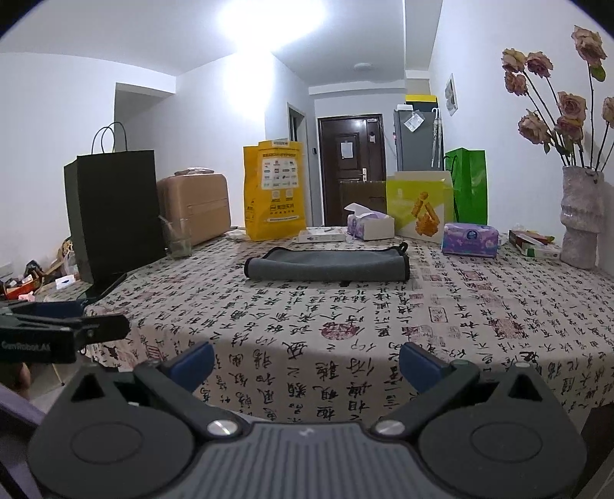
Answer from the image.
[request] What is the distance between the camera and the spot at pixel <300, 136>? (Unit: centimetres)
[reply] It's about 428.9 centimetres away.
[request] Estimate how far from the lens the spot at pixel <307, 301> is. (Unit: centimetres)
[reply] About 41.4 centimetres from the camera.
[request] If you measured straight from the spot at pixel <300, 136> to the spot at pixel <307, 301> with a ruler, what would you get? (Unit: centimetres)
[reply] Around 452.8 centimetres.
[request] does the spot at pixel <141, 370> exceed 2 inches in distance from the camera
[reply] yes
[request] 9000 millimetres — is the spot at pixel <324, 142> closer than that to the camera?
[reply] yes
